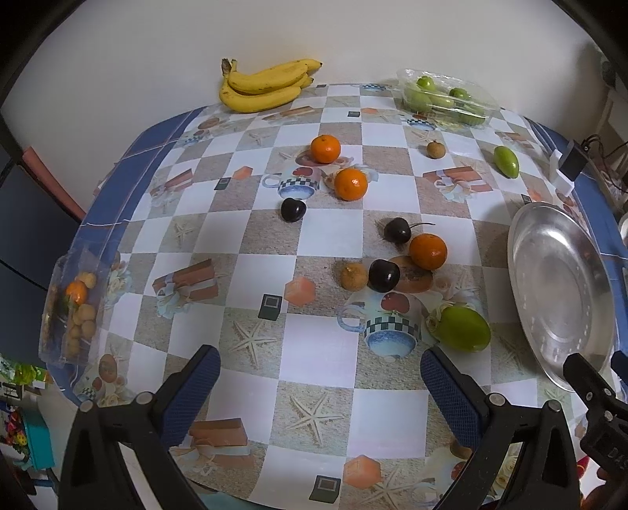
> Camera-to-small brown fruit located at 353,277 range in cm?
The depth is 21 centimeters.
> please estimate depth for the bench located at 322,353
In cm, please.
I'd estimate 20 centimeters.
> The surface at 183,248 further away than the surface at 323,336? Reply YES or NO.
YES.
> Along the viewing direction, how far away is the surface at 473,164 in cm?
The surface at 473,164 sits about 27 centimeters away.
> how much farther is the surface at 254,242 compared to the surface at 499,363
In cm, please.
9 centimeters more distance.
> How far from the camera would you say the surface at 323,250 is in cm?
About 25 centimeters.
> Report the point-to-point distance between the bench located at 322,353 and the surface at 183,248. In cm, please.
Straight line: 22 centimeters.
> From where this photo was taken, how far away is the surface at 211,426 in cm?
The camera is 18 centimeters from the surface at 211,426.
